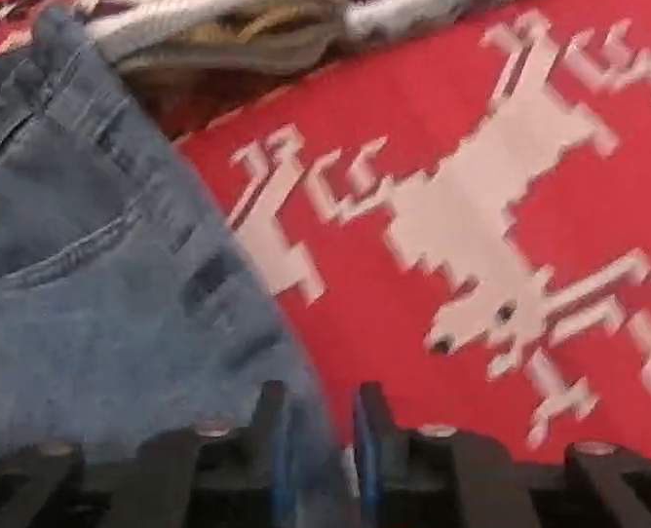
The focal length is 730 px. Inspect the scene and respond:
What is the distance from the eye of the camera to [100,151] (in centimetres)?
27.7

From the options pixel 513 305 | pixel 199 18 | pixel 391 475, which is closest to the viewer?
pixel 391 475

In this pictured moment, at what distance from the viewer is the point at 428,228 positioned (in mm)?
241

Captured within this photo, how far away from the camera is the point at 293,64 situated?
11.75 inches

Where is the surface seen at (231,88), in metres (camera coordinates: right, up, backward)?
(-0.042, 0.078, -0.313)

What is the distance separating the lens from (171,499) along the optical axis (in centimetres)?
7.7

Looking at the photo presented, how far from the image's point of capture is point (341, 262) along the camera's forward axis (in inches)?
9.56

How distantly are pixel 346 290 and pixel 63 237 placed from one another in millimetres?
114

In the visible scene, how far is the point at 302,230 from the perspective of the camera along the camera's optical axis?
0.256 m

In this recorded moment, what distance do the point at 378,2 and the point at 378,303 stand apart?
0.467 ft

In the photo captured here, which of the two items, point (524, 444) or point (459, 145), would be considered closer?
point (524, 444)

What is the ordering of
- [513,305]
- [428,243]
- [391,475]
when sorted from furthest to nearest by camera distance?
[428,243] → [513,305] → [391,475]

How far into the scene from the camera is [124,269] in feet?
0.786

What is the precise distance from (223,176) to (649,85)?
169 mm

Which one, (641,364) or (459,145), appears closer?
(641,364)

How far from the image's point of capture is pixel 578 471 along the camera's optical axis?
85mm

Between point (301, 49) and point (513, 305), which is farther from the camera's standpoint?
point (301, 49)

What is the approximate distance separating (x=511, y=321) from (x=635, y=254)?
4.5 centimetres

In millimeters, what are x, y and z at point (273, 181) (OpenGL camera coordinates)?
(-20, 31, -273)

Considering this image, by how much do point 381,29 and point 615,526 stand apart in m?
0.258

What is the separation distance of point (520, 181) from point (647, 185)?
44 millimetres

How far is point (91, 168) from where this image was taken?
27.7 cm

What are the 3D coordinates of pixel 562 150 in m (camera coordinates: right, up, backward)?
(0.083, 0.039, -0.242)
